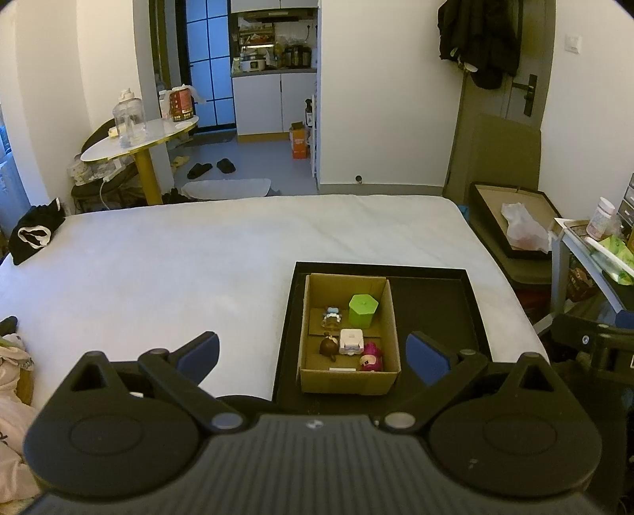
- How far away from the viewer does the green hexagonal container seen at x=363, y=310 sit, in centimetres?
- Its depth is about 52.5 cm.
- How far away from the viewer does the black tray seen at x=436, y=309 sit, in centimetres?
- Its depth is about 58.9 cm.
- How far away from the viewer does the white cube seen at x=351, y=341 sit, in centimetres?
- Its depth is about 49.0 cm.
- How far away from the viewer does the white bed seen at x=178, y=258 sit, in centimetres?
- Its depth is about 72.8 cm.
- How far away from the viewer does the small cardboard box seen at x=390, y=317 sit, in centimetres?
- Its depth is about 47.5 cm.
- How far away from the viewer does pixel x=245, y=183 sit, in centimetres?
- Its depth is about 199.2 cm.
